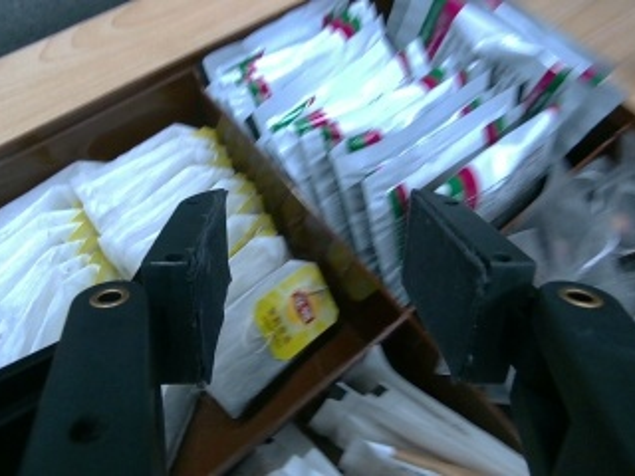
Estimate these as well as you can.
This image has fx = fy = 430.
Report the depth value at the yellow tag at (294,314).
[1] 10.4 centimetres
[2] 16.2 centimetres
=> 2
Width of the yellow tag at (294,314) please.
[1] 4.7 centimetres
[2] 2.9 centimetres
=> 2
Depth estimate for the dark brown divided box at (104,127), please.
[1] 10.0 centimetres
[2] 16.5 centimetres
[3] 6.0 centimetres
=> 2
